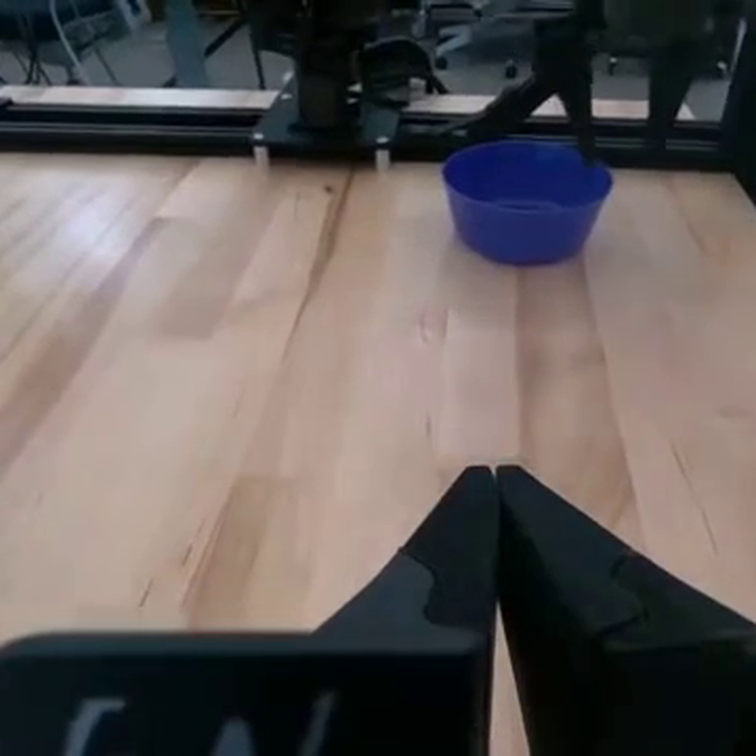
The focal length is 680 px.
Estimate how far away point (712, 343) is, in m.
0.408
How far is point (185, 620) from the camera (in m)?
0.265
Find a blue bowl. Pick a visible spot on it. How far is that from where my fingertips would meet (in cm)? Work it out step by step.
Where the fingertips would meet: at (499, 503), depth ≈ 11.0 cm
Blue bowl: at (526, 190), depth ≈ 52.7 cm
Ahead = object depth - fingertip depth = 52.7 - 11.0 = 41.7 cm
Right of the fingertips ≈ 6.0 cm
Down from the fingertips ≈ -17.0 cm
Total distance = √(ahead² + right² + down²) = √(41.7² + 6.0² + (-17.0)²) = 45.4 cm
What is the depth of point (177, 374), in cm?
37.9
